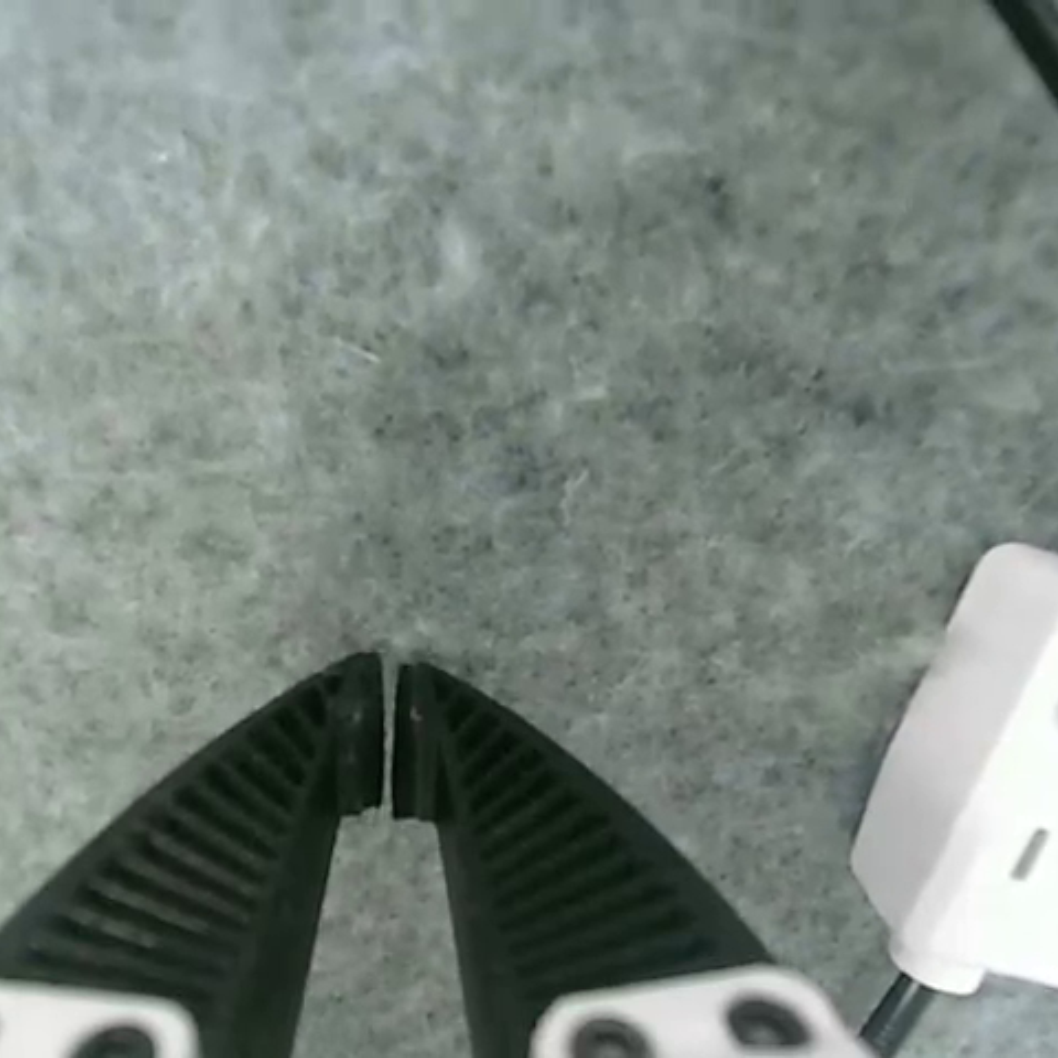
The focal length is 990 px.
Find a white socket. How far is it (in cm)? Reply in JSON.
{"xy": [1032, 796], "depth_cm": 11.3}
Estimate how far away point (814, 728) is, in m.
0.131
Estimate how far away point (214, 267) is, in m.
0.111
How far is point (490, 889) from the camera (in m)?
0.092
